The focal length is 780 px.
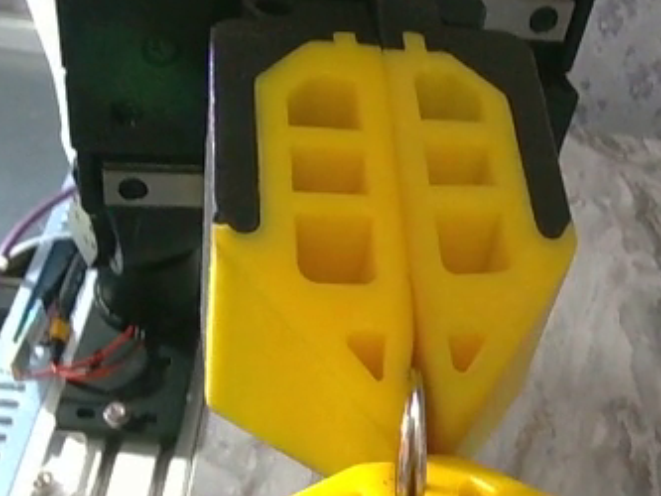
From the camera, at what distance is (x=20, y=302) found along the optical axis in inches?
20.33

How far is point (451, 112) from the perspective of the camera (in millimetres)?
121

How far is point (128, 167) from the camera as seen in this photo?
6.26 inches

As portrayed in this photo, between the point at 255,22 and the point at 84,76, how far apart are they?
0.037 meters

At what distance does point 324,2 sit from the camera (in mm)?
127

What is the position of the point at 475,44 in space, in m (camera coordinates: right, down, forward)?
(0.023, -0.033, 0.122)

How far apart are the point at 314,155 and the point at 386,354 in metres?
0.030

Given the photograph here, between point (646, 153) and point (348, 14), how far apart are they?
0.653 meters

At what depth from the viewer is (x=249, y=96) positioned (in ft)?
0.361

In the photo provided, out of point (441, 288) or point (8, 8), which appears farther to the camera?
point (8, 8)

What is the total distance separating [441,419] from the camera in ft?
0.305

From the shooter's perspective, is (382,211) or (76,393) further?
(76,393)

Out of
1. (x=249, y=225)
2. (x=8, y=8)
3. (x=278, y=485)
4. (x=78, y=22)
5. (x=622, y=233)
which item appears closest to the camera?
(x=249, y=225)

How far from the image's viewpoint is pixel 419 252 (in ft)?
0.333

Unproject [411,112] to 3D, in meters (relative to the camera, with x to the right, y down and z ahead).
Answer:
(0.012, -0.020, 0.112)

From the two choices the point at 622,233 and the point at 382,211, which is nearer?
the point at 382,211

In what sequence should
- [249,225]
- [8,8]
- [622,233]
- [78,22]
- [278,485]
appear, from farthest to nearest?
[8,8]
[622,233]
[278,485]
[78,22]
[249,225]

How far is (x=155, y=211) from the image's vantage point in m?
0.169

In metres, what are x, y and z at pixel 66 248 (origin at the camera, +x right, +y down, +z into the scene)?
(-0.179, 0.000, 0.546)

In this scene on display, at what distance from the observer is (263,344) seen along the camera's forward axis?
100 mm

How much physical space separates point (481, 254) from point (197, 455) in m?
0.379

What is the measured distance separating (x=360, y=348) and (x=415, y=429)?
0.48 inches
